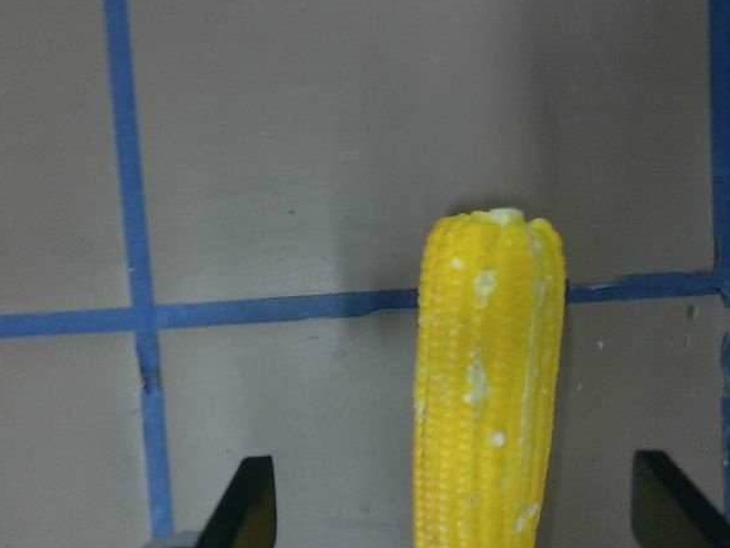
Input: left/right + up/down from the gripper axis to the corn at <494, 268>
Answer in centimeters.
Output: 1.7 cm right, 5.0 cm up.
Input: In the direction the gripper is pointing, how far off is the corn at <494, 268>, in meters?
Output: 0.035 m.
